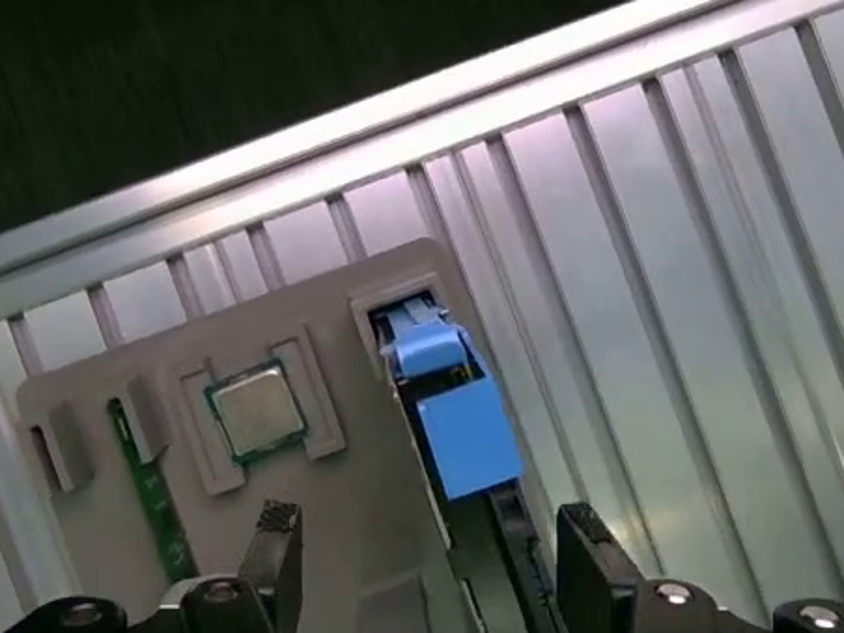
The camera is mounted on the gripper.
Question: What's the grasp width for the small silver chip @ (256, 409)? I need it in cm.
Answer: about 3.4 cm

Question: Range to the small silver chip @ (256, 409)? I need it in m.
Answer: about 0.321 m

